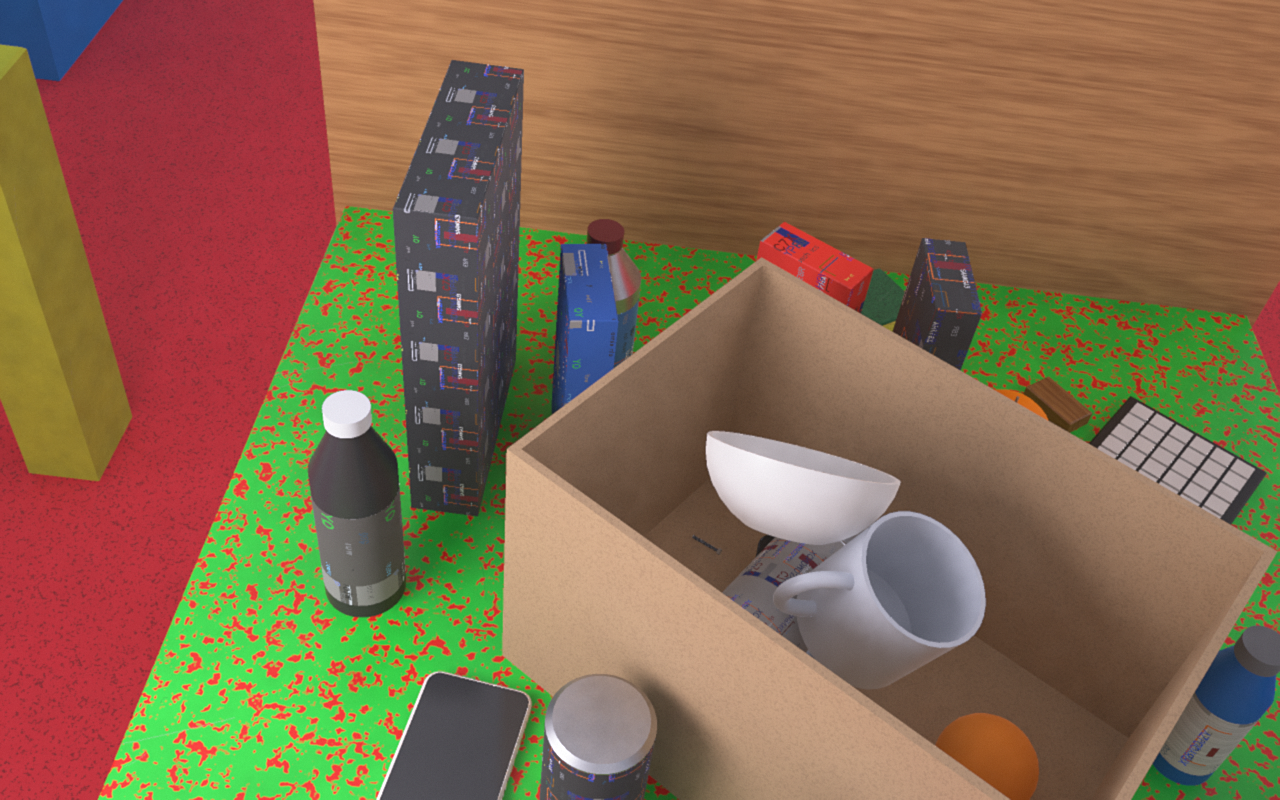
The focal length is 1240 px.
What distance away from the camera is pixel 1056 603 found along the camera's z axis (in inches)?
34.08

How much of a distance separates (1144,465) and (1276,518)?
119mm

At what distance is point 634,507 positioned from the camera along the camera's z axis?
929 mm

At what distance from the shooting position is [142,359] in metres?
2.007

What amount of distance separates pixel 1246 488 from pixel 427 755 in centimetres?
71.7

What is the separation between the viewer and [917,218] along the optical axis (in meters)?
1.197

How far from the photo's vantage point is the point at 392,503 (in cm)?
83.9

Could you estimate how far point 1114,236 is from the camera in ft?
3.918

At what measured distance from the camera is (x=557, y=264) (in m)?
1.207

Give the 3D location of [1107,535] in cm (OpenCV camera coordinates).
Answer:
(30.3, 8.8, 80.5)

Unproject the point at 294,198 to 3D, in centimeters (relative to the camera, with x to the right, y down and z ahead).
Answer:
(-65.1, -38.0, 233.8)

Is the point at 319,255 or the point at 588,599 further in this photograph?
the point at 319,255

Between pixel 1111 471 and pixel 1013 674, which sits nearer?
pixel 1111 471

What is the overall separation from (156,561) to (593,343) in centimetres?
108.8

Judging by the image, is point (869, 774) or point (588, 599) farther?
point (588, 599)

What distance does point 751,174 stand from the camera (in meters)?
1.177

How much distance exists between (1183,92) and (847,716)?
713mm
